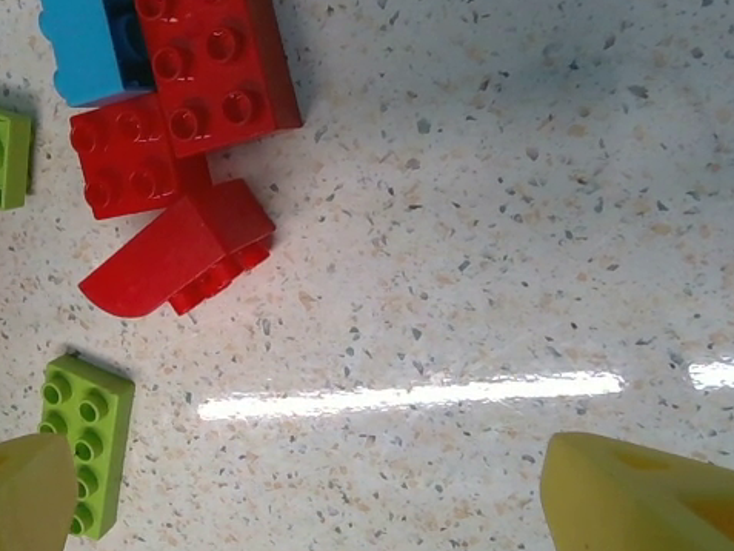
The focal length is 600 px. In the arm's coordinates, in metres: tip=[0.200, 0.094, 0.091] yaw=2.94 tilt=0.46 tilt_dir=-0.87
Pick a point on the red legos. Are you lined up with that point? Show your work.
Red legos: pixel (206, 10)
Where the gripper would land: (412, 309)
Gap right in the picture: about -0.050 m
Gap up in the picture: about 0.081 m
Picture right, in the arm's axes = (cos(yaw), sin(yaw)) = (cos(2.94), sin(2.94)) = (-0.980, 0.200)
Picture up, in the arm's axes = (-sin(yaw), cos(yaw)) = (-0.200, -0.980)
Move = gap right * picture right + gap up * picture up = -0.050 * (-0.980, 0.200) + 0.081 * (-0.200, -0.980) = (0.033, -0.089) m
Target = tip + move = (0.200, 0.094) + (0.033, -0.089) = (0.233, 0.005) m
Length of the move = sqrt(0.033^2 + (-0.089)^2) = 0.095 m
Lined up (within 0.02 m)? 0.095 >= 0.02, so no
